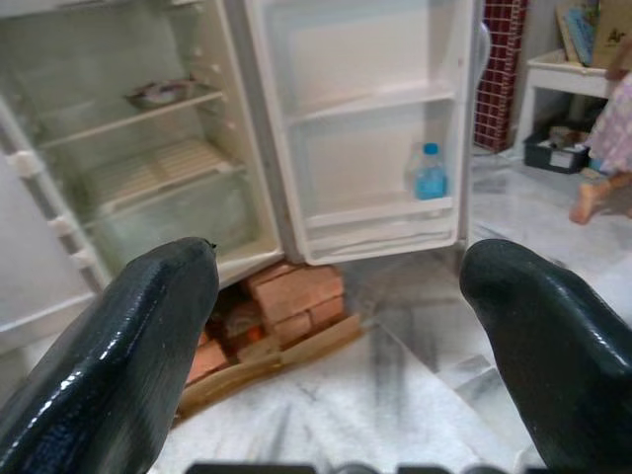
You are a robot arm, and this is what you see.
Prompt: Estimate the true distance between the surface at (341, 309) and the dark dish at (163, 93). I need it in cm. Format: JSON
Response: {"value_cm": 65.1}

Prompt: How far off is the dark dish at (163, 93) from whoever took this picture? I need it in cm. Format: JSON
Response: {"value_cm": 82.4}

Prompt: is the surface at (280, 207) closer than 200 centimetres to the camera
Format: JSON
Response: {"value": true}

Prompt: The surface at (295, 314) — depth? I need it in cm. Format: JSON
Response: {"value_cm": 98.5}

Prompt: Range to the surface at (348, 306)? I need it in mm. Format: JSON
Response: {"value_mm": 1166}

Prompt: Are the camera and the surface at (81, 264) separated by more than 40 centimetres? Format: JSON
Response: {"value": true}

